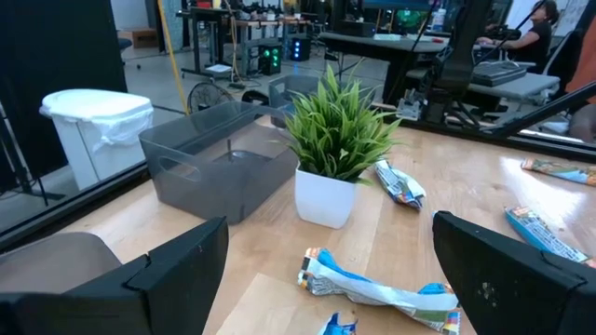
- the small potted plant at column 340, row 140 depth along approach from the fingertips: 18.8 cm.
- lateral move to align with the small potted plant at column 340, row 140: 2.8 cm right.
